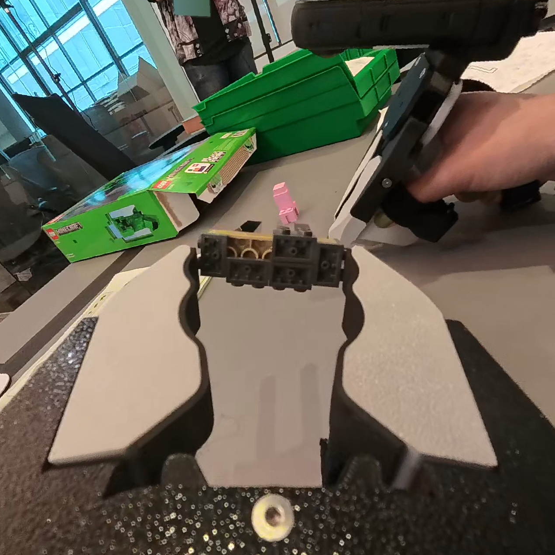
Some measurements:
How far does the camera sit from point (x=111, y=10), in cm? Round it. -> 409 centimeters.
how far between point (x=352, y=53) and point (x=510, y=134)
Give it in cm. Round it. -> 52 centimeters.
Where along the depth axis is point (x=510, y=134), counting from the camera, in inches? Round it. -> 8 inches.
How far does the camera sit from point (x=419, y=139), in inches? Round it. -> 8 inches.
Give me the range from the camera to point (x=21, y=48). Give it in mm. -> 4256 millimeters.
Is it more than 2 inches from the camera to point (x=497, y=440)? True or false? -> True.
